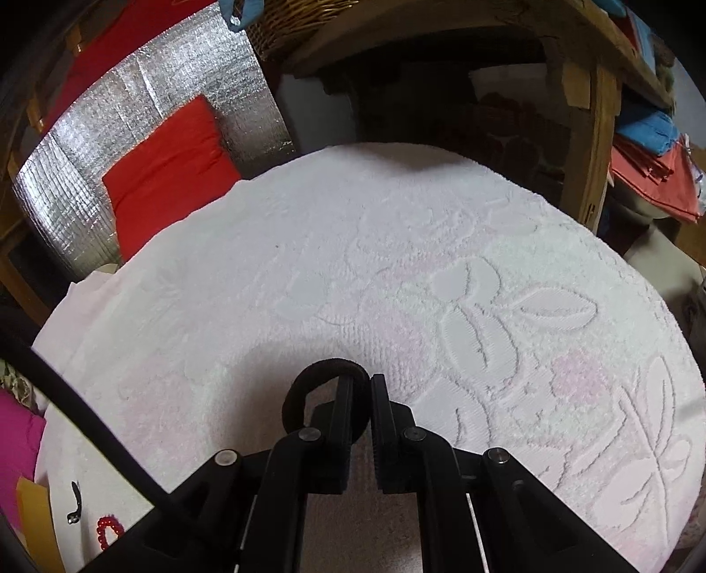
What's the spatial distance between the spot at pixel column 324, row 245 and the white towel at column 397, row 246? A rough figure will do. 7 centimetres.
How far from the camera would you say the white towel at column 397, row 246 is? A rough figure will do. 22 centimetres.
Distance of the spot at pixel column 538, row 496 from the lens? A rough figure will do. 5 centimetres.
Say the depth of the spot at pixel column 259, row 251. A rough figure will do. 28 centimetres.
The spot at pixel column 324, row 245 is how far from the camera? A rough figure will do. 25 centimetres.
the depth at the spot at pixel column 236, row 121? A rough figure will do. 62 centimetres.
